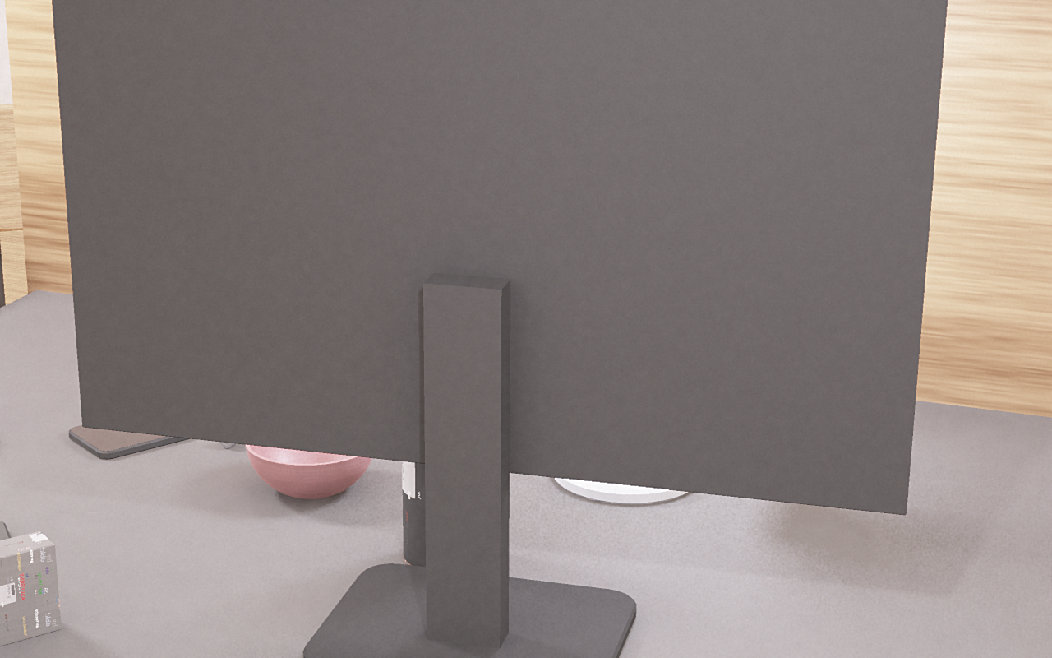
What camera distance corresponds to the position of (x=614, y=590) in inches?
56.50

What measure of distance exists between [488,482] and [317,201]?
8.99 inches

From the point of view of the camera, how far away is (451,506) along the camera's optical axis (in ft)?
4.328

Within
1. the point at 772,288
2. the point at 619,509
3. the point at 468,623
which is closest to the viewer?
the point at 772,288

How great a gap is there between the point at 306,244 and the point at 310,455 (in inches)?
15.78

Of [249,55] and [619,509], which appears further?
[619,509]

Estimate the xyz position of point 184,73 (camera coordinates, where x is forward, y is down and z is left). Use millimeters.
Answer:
(1296, -177, 236)

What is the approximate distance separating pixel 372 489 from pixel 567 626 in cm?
31.6

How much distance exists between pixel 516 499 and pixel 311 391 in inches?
12.80

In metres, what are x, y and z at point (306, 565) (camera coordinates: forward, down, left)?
(1.494, 0.188, 0.175)

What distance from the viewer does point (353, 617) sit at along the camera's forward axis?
1.389 m

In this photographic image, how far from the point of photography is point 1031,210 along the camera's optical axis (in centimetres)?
176.4

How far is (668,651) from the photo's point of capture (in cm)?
136.4

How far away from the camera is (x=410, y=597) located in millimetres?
1420

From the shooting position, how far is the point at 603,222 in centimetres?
125.5

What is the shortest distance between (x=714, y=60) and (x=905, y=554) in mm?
514

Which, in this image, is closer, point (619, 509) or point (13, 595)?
point (13, 595)

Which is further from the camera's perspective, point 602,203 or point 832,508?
point 832,508

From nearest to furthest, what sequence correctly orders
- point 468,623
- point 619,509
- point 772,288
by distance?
1. point 772,288
2. point 468,623
3. point 619,509

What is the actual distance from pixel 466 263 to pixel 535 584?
0.291 m

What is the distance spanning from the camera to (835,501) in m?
1.276

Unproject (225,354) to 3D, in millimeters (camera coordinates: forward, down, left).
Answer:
(1356, 18, 218)

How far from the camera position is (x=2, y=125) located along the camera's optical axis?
2954 millimetres
